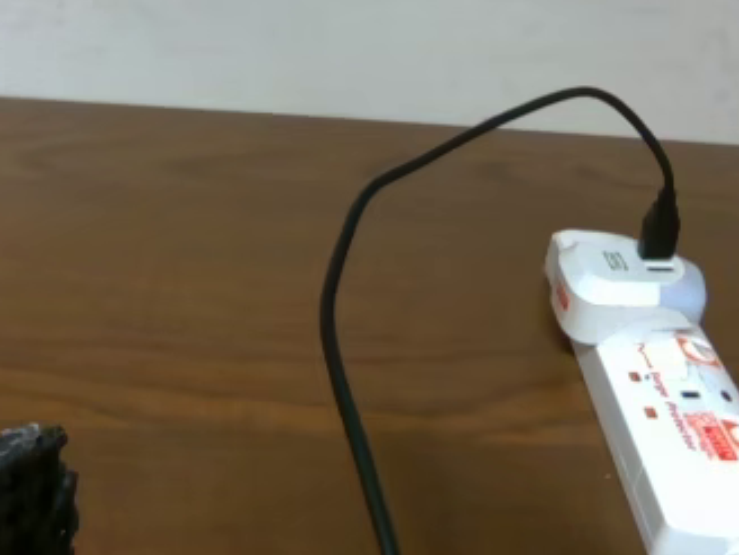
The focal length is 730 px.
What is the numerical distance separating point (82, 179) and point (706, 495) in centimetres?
44.4

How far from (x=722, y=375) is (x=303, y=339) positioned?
20.7 cm

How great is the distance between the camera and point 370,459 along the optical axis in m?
0.32

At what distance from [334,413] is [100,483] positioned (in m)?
0.10

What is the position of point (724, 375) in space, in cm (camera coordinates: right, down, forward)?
(16.9, 4.6, 34.2)

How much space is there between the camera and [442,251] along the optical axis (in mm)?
460

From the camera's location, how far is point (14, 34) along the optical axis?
57.8 centimetres

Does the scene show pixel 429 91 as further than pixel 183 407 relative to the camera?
Yes

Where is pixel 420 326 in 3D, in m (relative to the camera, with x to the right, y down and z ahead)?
(0.028, 0.026, 0.398)

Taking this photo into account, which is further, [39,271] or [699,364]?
[39,271]

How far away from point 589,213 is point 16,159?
0.42 m

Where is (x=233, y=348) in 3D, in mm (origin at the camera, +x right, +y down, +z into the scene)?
(-68, 35, 378)

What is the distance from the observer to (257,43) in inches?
22.89

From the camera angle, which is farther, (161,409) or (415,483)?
(161,409)

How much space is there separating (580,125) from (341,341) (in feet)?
1.14

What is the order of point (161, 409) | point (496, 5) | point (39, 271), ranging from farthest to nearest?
point (496, 5), point (39, 271), point (161, 409)

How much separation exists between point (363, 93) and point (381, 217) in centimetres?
15.9

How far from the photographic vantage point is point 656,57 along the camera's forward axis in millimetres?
583

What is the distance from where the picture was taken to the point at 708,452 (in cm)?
30.1

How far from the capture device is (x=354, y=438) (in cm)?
32.7

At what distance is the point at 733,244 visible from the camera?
1.580ft

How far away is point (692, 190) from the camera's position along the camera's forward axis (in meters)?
0.55

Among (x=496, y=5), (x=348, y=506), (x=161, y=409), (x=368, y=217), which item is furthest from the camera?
(x=496, y=5)
